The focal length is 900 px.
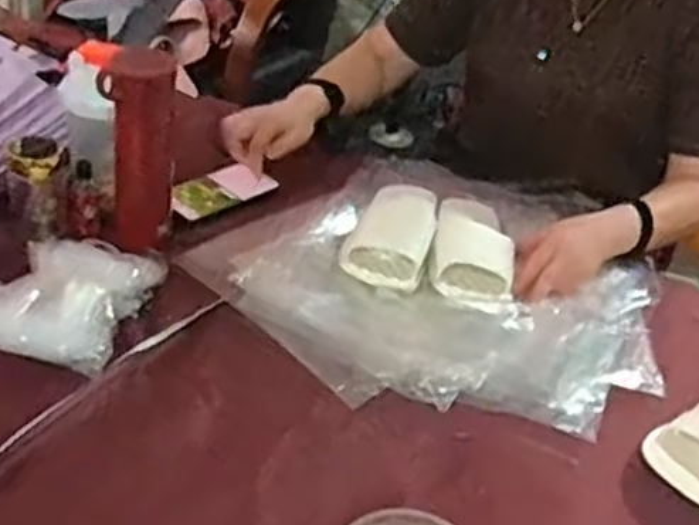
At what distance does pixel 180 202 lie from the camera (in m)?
1.067

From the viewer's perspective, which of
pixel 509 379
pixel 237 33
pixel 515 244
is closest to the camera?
pixel 509 379

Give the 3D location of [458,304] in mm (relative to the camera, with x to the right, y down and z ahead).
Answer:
(116, 46, 965)

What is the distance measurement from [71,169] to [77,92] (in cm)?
8.0

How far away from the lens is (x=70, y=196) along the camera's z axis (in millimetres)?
985

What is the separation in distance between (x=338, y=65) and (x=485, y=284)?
0.469 metres

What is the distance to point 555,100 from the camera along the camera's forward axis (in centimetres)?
122.1

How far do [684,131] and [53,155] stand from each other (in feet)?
2.489

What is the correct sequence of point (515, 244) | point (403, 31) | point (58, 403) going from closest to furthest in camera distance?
point (58, 403)
point (515, 244)
point (403, 31)

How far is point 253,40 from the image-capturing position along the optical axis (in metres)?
1.817

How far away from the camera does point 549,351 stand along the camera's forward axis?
0.919m

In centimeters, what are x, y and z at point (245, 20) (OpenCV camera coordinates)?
(-20.3, -46.7, 181.1)

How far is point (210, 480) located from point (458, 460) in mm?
226

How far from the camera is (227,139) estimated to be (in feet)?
3.724

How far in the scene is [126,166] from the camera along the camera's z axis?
3.164 ft

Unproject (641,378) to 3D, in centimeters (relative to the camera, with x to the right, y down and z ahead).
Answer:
(29.8, 11.9, 91.7)

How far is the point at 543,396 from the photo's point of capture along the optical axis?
34.49 inches

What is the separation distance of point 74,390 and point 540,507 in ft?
1.424

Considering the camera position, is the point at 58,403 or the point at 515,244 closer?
the point at 58,403

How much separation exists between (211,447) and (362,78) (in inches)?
27.11

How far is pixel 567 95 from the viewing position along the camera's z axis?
1212 mm

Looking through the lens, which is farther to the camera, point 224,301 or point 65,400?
point 224,301

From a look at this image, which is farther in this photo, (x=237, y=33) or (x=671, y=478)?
(x=237, y=33)
